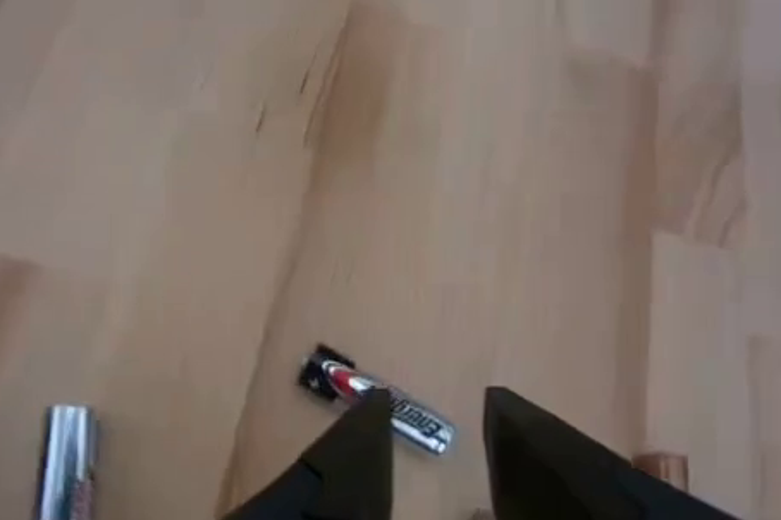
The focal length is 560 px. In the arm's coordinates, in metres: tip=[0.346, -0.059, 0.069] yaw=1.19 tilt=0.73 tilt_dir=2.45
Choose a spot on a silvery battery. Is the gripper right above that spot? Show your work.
Silvery battery: pixel (64, 500)
Spot straight below the gripper: (360, 449)
Gap right in the image ≈ -0.079 m
Gap up in the image ≈ -0.016 m
Image right, in the arm's axes = (cos(yaw), sin(yaw)) = (cos(1.19), sin(1.19)) = (0.372, 0.928)
Image up, in the arm's axes = (-sin(yaw), cos(yaw)) = (-0.928, 0.372)
Move = gap right × image right + gap up × image up = -0.079 × (0.372, 0.928) + (-0.016) × (-0.928, 0.372) = (-0.015, -0.079) m
New position = tip + move = (0.346, -0.059) + (-0.015, -0.079) = (0.331, -0.138) m
Length of the move = √((-0.015)² + (-0.079)²) = 0.080 m
Lined up (within 0.02 m)? 0.080 ≥ 0.02, so no
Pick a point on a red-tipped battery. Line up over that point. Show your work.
Red-tipped battery: pixel (332, 377)
Spot straight below the gripper: (360, 449)
Gap right in the image ≈ -0.011 m
Gap up in the image ≈ 0.019 m
Image right, in the arm's axes = (cos(yaw), sin(yaw)) = (cos(1.19), sin(1.19)) = (0.372, 0.928)
Image up, in the arm's axes = (-sin(yaw), cos(yaw)) = (-0.928, 0.372)
Move = gap right × image right + gap up × image up = -0.011 × (0.372, 0.928) + 0.019 × (-0.928, 0.372) = (-0.022, -0.003) m
New position = tip + move = (0.346, -0.059) + (-0.022, -0.003) = (0.324, -0.062) m
Length of the move = √((-0.022)² + (-0.003)²) = 0.022 m
Lined up before the move (within 0.02 m)? 0.022 ≥ 0.02, so no
